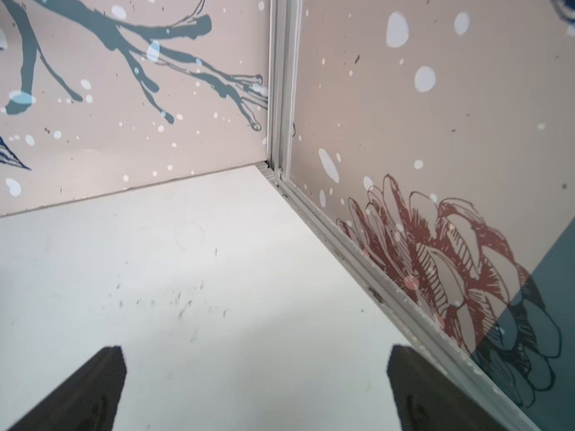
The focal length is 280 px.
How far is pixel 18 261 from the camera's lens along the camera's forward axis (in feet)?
0.969

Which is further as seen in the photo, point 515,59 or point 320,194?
point 320,194

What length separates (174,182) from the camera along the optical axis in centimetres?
46.7

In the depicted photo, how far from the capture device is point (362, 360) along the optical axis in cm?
27.9

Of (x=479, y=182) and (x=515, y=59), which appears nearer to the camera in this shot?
(x=515, y=59)

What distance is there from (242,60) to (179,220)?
31.4 centimetres

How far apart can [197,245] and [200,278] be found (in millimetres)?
54

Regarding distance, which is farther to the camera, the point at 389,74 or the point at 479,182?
the point at 389,74

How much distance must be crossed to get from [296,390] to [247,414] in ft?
0.145

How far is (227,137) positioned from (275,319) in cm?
38.4

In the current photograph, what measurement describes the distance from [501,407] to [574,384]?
6.8 cm

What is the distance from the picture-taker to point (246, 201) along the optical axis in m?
0.453

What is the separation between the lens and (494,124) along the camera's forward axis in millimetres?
264

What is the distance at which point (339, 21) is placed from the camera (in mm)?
378

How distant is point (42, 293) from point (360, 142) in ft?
1.388

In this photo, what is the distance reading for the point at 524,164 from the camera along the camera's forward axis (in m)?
0.256

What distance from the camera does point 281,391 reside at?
0.803ft

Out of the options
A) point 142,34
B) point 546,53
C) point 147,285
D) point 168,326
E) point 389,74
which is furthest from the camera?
point 142,34

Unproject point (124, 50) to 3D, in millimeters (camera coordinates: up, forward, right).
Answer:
(249, 412, -265)

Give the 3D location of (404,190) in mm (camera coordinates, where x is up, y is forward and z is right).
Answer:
(30, 367, 141)

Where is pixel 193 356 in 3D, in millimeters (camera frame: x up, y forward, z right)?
(-120, 253, -87)

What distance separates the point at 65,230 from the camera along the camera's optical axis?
1.129 ft

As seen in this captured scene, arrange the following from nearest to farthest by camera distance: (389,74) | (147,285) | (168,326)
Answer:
1. (168,326)
2. (147,285)
3. (389,74)
